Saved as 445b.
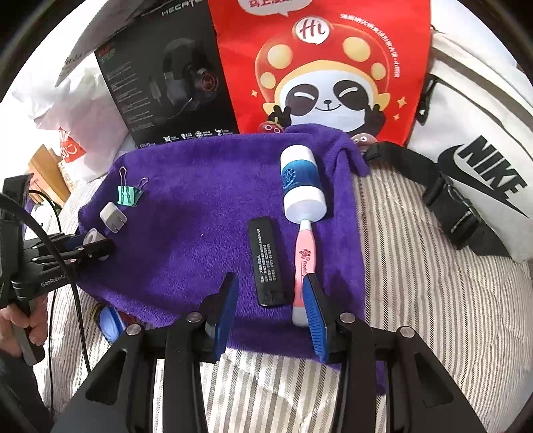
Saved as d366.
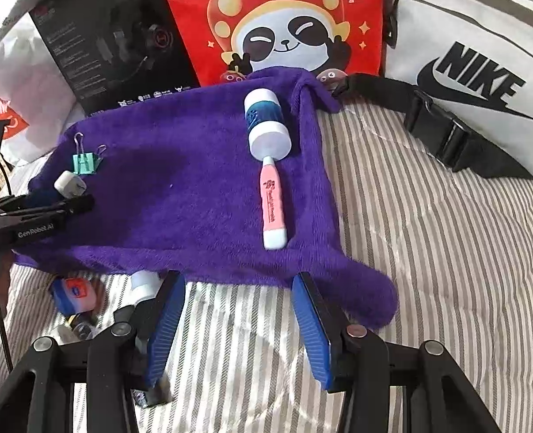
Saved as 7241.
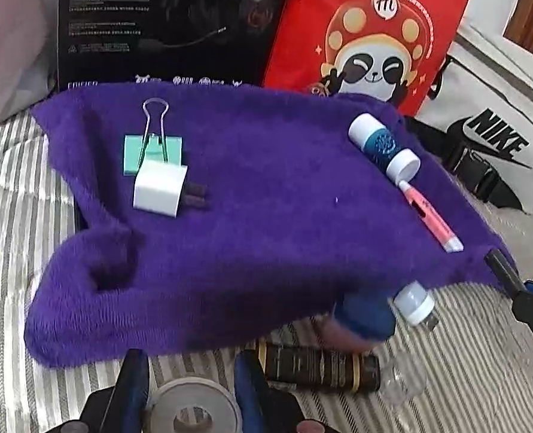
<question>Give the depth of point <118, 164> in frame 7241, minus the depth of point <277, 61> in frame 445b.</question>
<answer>8.6 centimetres.</answer>
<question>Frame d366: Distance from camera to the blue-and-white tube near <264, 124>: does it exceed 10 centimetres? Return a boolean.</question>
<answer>True</answer>
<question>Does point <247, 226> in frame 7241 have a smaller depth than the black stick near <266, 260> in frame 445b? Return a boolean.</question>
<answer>False</answer>
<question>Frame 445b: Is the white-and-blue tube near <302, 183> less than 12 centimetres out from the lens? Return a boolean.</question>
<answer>False</answer>
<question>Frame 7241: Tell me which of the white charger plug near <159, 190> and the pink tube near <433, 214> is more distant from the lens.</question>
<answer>The pink tube.</answer>
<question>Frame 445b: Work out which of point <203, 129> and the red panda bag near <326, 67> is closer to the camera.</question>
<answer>The red panda bag near <326, 67>.</answer>
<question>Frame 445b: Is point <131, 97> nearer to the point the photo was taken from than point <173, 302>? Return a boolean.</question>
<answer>False</answer>
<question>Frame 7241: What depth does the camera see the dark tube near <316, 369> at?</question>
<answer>17.8 centimetres.</answer>
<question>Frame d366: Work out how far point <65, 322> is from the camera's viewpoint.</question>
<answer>18.1 centimetres.</answer>
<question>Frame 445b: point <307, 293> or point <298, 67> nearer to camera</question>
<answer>Point <307, 293>.</answer>
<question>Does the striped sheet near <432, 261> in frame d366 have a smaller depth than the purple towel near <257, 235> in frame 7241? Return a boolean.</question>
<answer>True</answer>
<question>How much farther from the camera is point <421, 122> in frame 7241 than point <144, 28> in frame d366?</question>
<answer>21.5 centimetres.</answer>
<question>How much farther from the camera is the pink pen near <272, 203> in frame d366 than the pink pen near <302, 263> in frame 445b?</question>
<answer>4.9 centimetres.</answer>
